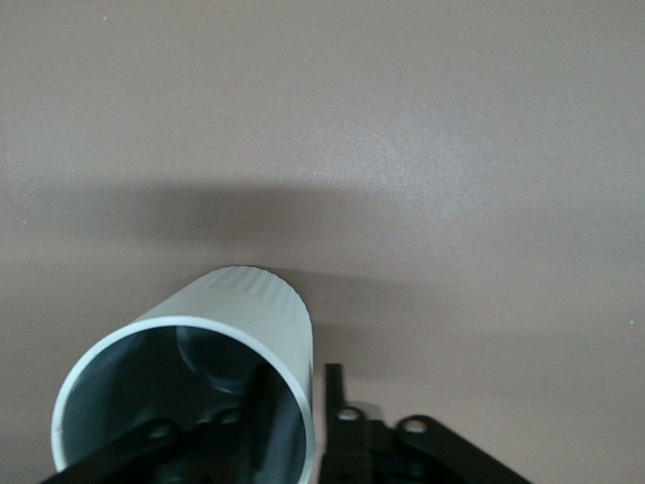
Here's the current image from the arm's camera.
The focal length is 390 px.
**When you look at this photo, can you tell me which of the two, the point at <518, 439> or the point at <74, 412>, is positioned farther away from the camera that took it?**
point at <518, 439>

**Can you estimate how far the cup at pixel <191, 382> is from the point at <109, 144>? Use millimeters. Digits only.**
130

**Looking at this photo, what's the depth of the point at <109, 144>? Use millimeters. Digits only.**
197

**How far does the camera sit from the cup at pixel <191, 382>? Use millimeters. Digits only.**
206

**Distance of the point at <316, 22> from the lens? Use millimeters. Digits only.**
189

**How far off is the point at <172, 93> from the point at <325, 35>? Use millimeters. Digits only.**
81

